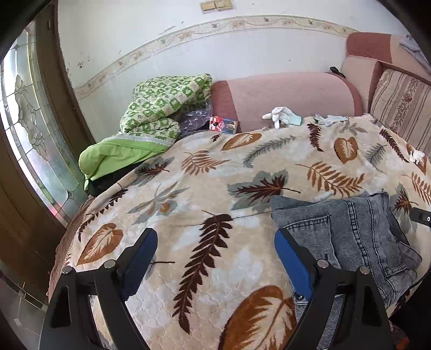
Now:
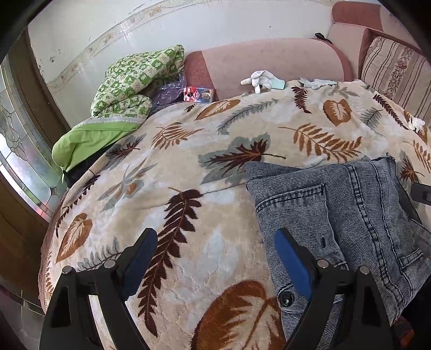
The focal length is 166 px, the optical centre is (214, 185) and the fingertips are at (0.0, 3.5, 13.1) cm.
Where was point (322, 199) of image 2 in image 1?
[327, 226]
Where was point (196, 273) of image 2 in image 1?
[228, 280]
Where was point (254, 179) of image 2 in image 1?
[277, 210]
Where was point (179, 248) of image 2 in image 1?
[213, 260]
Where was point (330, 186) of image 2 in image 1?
[333, 216]
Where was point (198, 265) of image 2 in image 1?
[229, 274]
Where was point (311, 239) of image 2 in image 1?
[318, 255]
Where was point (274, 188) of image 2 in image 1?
[293, 217]
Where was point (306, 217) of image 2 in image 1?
[315, 239]
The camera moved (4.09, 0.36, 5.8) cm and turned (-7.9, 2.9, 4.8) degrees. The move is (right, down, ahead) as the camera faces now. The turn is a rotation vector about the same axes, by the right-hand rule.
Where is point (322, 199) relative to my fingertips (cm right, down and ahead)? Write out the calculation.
Same point in image 1: (327, 226)
Lens distortion: too large to triangulate
Depth by eye ≈ 14.4 cm
Right of the camera ≈ 11.1 cm
Down from the camera ≈ 1.5 cm
Offset = (right, down, depth) - fingertips = (11.1, 1.5, 14.4) - (0.0, 3.5, 13.1) = (11.1, -2.0, 1.3) cm
Between the fingers? no
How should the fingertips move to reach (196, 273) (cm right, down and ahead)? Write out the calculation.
Same point in image 1: (228, 280)
Lens distortion: too large to triangulate
Depth by eye ≈ 17.4 cm
Right of the camera ≈ -2.1 cm
Down from the camera ≈ 10.4 cm
Offset = (right, down, depth) - fingertips = (-2.1, 10.4, 17.4) - (0.0, 3.5, 13.1) = (-2.1, 6.9, 4.3) cm
Between the fingers? no
